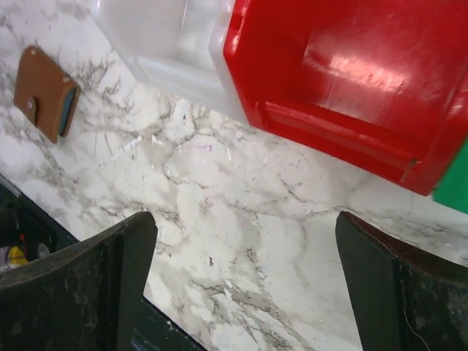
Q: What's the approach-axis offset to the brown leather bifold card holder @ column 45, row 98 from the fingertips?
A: 22.9cm from the fingertips.
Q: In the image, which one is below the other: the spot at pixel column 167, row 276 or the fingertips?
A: The spot at pixel column 167, row 276 appears below the fingertips in the image.
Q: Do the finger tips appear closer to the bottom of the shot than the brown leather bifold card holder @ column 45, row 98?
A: Yes.
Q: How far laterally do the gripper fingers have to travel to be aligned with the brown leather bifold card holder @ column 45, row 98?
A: About 24.3cm left, I think.
